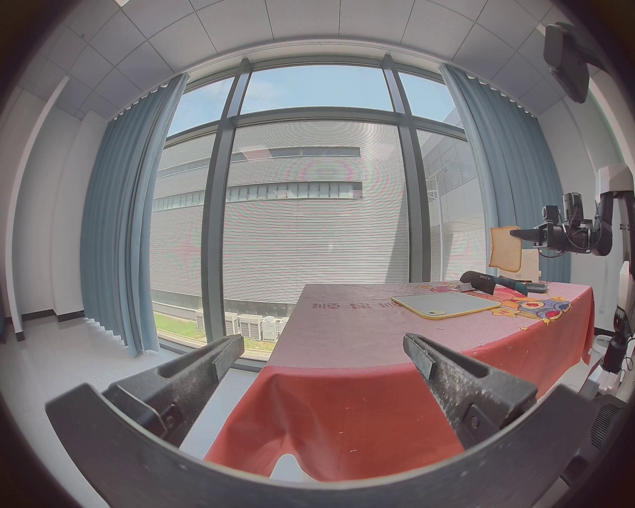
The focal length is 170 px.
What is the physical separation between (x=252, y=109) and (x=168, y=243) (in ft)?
4.650

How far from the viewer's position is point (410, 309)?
354 mm

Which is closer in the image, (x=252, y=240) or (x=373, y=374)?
(x=373, y=374)

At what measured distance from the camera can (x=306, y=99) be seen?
46.96 inches

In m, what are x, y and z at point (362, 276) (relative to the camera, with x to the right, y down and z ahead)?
(0.324, 0.166, 1.181)

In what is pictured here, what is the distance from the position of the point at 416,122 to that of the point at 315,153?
0.918 meters

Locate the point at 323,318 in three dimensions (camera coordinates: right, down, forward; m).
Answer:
(0.014, 0.128, 0.326)

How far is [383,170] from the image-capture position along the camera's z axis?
117.5 centimetres

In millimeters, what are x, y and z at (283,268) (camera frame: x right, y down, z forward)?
(-230, 106, 1204)

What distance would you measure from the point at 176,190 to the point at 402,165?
75.35 inches

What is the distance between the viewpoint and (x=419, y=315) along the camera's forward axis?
317 mm

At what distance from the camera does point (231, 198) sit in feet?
4.018

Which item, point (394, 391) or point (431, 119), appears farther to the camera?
point (431, 119)

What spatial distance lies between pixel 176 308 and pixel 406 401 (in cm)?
175.4

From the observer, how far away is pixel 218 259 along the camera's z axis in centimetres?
116.4

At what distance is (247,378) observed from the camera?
97.5 cm

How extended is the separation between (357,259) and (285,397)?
3.581ft

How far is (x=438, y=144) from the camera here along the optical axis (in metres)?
1.143

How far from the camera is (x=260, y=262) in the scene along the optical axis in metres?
1.211

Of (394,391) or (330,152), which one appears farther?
(330,152)

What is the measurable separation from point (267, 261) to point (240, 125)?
120.1 cm
